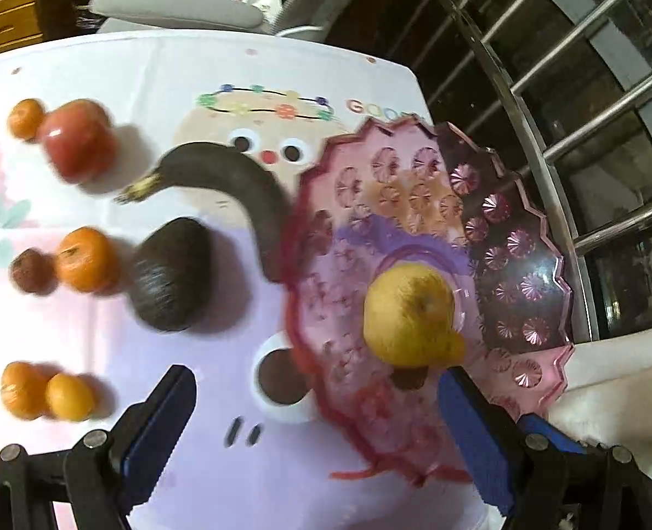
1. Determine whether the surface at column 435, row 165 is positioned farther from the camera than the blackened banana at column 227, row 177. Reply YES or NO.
YES.
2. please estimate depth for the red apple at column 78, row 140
7 inches.
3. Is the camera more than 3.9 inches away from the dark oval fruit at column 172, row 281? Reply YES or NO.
YES.
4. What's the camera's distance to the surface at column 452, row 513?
9 inches.
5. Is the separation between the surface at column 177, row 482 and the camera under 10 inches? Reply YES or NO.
YES.
